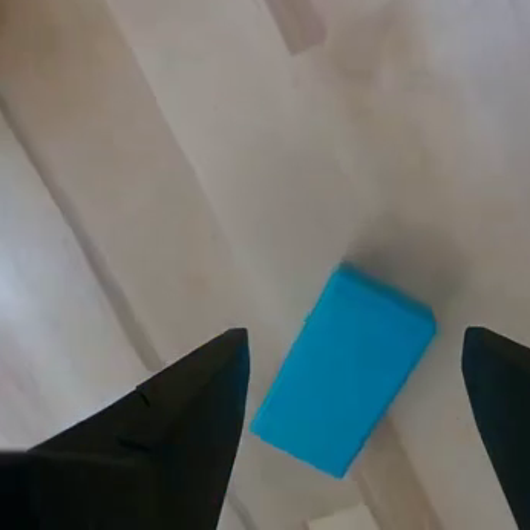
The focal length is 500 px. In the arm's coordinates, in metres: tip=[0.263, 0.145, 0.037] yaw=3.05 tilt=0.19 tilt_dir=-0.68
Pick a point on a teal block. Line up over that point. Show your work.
Teal block: pixel (345, 368)
Going straight down, the gripper lands at: (368, 299)
Error right in the picture ≈ -0.006 m
Error up in the picture ≈ -0.022 m
Picture right, in the arm's axes = (cos(yaw), sin(yaw)) = (cos(3.05), sin(3.05)) = (-0.996, 0.091)
Picture up, in the arm's axes = (-sin(yaw), cos(yaw)) = (-0.091, -0.996)
Move = error right × picture right + error up × picture up = -0.006 × (-0.996, 0.091) + (-0.022) × (-0.091, -0.996) = (0.008, 0.021) m
Goal = tip + move = (0.263, 0.145) + (0.008, 0.021) = (0.271, 0.166) m
Length of the move = √(0.008² + 0.021²) = 0.022 m
Already lined up (within 0.02 m)? 0.022 ≥ 0.02, so no
